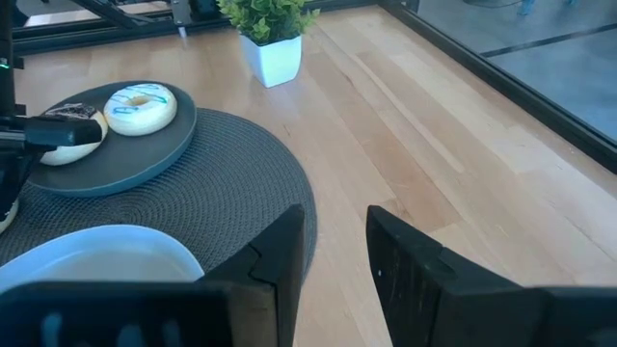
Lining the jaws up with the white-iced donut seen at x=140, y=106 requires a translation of 211 mm left and 2 mm up.
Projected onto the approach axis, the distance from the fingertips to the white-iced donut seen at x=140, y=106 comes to 279 mm.
